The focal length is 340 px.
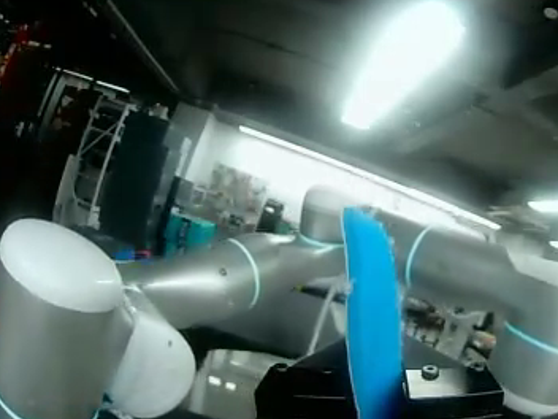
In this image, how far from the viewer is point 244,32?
12.761ft

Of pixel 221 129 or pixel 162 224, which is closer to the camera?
pixel 162 224

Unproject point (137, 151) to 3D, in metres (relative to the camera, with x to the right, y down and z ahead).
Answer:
(-0.842, -0.323, 1.807)

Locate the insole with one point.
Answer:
(370,349)

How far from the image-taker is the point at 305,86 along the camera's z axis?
191.09 inches

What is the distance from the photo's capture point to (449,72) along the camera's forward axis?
282.6 centimetres

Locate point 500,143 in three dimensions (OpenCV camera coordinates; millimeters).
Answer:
(2917, -931, 3736)

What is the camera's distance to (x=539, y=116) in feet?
8.086

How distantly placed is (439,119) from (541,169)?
1890 millimetres

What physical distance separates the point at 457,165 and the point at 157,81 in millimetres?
5759

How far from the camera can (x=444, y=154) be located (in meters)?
4.991

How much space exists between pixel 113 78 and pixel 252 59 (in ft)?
9.461

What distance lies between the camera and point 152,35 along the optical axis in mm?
4365

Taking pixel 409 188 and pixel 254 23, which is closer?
pixel 254 23

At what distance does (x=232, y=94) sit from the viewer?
6153 millimetres

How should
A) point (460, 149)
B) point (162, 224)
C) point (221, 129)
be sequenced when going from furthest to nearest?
1. point (221, 129)
2. point (460, 149)
3. point (162, 224)

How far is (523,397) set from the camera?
0.265 m

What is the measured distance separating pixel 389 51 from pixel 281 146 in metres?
4.003
